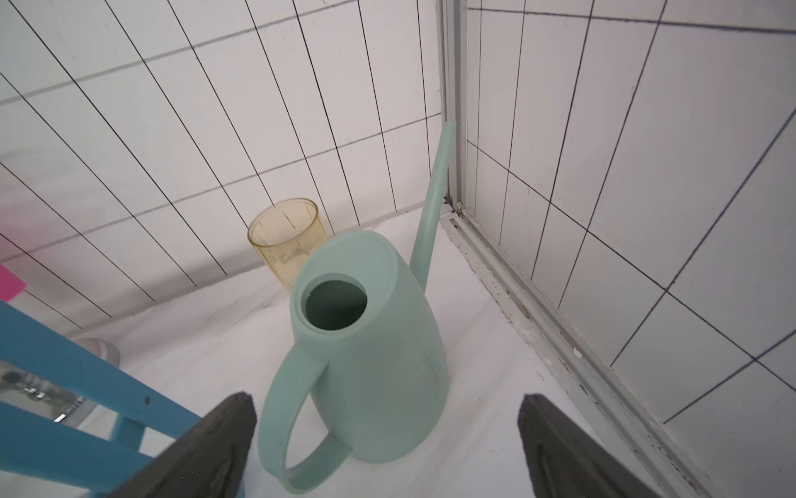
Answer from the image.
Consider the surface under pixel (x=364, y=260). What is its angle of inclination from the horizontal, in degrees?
21°
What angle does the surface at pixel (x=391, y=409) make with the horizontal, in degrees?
81°
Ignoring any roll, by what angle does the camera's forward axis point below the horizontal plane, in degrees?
42°
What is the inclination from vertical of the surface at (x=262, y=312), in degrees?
90°
